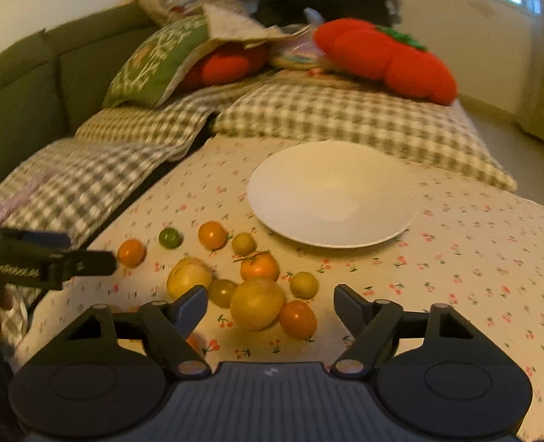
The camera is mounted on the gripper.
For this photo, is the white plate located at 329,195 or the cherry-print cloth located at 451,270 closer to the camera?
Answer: cherry-print cloth
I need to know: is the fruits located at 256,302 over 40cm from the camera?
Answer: No
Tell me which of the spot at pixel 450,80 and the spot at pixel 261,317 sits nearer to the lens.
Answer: spot at pixel 261,317
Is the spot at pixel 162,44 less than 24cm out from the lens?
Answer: No
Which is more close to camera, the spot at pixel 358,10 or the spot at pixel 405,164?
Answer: spot at pixel 405,164
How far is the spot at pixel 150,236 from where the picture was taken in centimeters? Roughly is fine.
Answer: 34
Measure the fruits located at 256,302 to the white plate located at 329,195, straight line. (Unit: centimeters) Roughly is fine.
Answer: 19
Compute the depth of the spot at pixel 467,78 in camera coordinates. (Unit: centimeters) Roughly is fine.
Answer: 150
